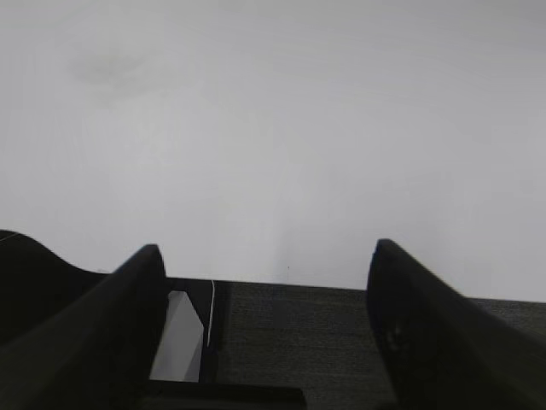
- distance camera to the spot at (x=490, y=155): 29.8 cm.
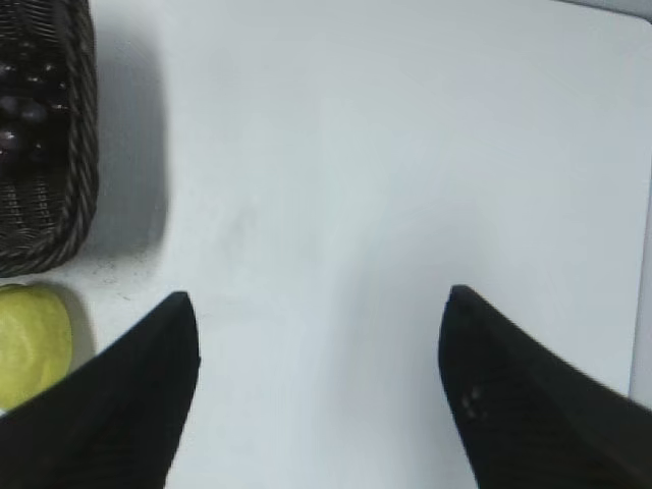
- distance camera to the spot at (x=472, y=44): 40.2 cm.
